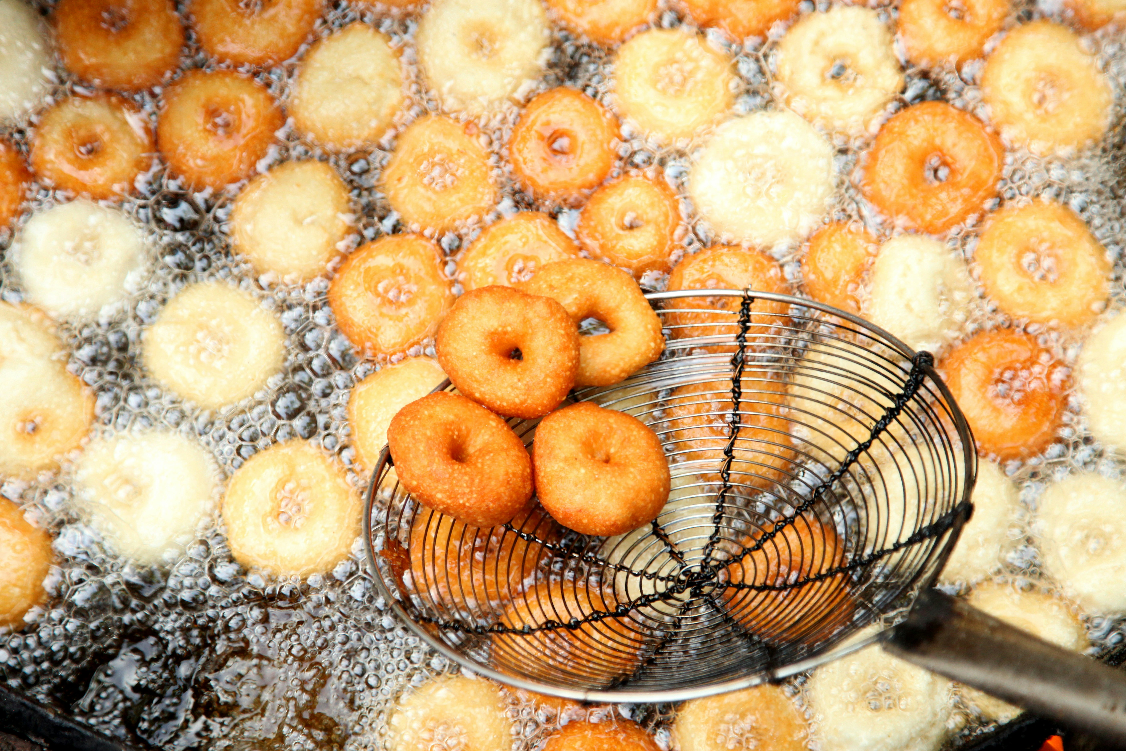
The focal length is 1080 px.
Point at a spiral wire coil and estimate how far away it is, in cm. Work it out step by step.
Location: (733, 528)
Edge pixels: (422, 636), (958, 411)
Size in the image = sqrt((958 - 422)^2 + (636 - 411)^2) = 581 px
Physical size ≈ 20.0 cm
Depth = focal length * physical size / size in the image = 1080 * 20.0 / 581 = 37.2 cm
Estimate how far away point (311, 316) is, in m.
0.410
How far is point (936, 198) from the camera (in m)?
0.387
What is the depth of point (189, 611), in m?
0.400
